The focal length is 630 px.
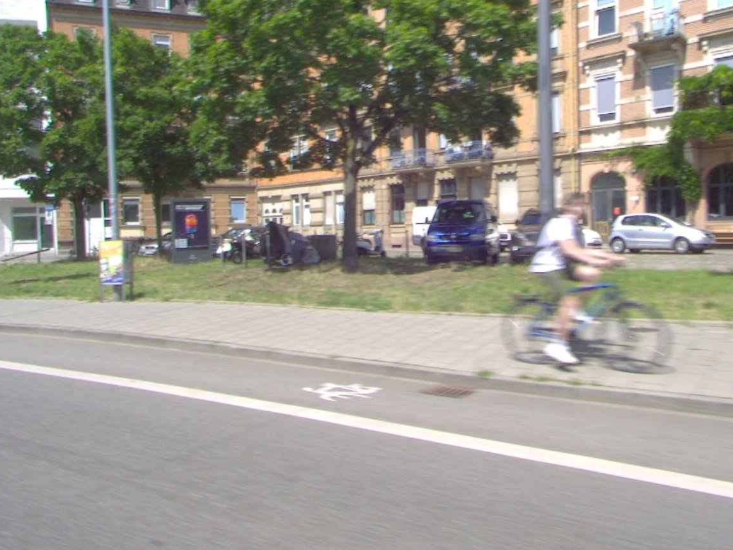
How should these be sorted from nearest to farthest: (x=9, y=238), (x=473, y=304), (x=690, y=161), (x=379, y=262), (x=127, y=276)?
1. (x=473, y=304)
2. (x=127, y=276)
3. (x=379, y=262)
4. (x=690, y=161)
5. (x=9, y=238)

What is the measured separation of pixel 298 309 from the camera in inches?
447

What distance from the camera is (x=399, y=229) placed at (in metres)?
37.3

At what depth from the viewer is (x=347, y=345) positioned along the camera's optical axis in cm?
835

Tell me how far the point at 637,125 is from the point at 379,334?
859 inches

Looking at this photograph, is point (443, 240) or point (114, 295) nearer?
point (114, 295)

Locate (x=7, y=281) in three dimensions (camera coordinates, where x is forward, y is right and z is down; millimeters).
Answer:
(20493, -11020, 174)

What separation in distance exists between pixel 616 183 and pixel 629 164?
3.86 meters

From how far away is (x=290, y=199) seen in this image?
44.8m

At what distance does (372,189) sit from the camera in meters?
38.9

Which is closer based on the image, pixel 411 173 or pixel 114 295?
pixel 114 295

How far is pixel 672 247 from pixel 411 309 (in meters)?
15.3

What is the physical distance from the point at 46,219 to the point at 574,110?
3376 cm

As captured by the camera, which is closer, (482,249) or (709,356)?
(709,356)

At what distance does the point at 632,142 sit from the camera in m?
26.1

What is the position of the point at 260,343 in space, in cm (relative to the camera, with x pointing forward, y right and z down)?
(873, -142, 88)

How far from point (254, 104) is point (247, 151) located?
394 cm

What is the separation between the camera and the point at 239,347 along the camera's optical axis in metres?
8.63

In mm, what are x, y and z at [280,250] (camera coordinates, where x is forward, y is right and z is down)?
(20082, -2675, -751)

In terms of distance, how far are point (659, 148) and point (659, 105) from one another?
178 cm

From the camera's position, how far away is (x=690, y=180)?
24193 millimetres

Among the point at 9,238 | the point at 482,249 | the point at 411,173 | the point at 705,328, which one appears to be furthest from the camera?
the point at 9,238

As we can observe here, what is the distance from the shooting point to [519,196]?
101 ft
